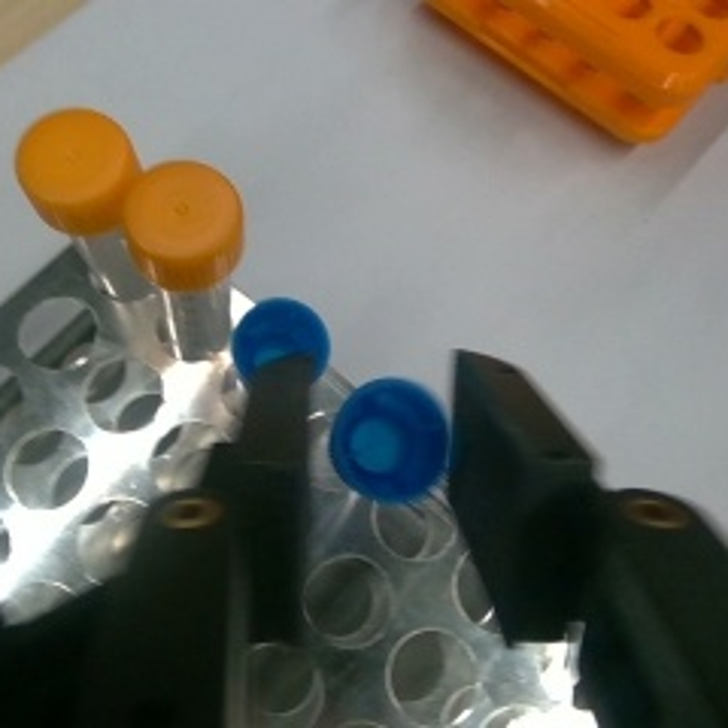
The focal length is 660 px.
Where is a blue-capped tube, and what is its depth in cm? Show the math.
Pixel: (386, 441)
Opposite edges: (388, 377), (388, 502)
Size in the image = 502 − 377 = 125 px
Actual size ≈ 1.6 cm
Depth = focal length × actual size / size in the image = 660 × 1.6 / 125 = 8.4 cm
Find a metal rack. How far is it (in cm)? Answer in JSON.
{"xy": [56, 456], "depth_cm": 15.0}
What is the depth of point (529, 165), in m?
0.267
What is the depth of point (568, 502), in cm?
7.3
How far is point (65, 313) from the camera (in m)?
0.162
